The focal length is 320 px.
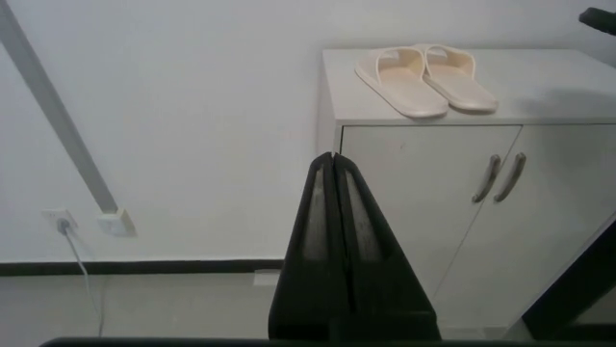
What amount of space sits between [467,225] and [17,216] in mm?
965

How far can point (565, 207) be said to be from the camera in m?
0.459

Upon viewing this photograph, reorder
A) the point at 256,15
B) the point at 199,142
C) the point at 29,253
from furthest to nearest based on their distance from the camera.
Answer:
the point at 29,253 > the point at 199,142 > the point at 256,15

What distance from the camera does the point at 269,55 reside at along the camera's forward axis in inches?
20.93

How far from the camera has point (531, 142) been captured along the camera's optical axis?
14.96 inches

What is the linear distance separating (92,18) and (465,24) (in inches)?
23.73

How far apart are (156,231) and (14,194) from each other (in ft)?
0.998

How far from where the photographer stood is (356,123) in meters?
0.342

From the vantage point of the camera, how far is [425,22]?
52.0cm

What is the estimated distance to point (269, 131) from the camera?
623mm

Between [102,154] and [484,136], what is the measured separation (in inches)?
26.84

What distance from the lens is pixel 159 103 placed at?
1.877 feet

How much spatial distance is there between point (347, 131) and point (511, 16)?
1.364 feet

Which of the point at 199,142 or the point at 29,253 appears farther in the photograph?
the point at 29,253

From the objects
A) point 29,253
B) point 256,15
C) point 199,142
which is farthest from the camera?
point 29,253

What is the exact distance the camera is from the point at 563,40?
558 millimetres

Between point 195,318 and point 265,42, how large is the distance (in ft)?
2.309

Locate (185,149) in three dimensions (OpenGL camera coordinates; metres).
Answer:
(-0.248, 0.056, -0.639)

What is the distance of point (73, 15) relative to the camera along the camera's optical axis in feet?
1.564

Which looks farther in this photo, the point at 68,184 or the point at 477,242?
the point at 68,184

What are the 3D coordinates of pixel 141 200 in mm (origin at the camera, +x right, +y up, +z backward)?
(-383, -55, -722)

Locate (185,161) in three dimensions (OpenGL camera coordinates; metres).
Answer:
(-0.254, 0.033, -0.656)

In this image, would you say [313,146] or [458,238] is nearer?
[458,238]
